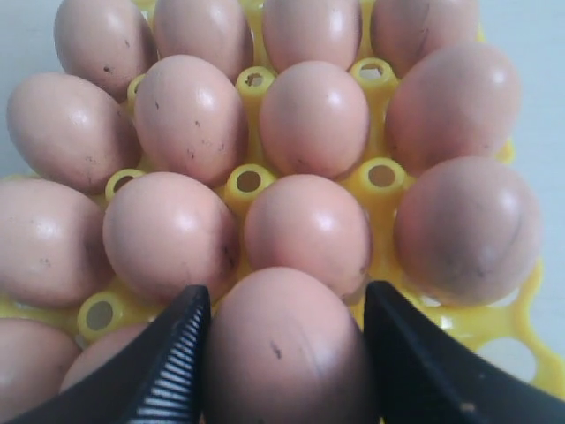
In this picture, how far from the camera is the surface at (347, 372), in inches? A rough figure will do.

About 4 in.

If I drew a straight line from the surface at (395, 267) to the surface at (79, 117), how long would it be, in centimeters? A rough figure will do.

About 13 cm.

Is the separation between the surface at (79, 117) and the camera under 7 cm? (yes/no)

No.

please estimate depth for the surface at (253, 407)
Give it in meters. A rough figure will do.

About 0.09 m.

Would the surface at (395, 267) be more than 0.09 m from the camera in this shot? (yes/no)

Yes.

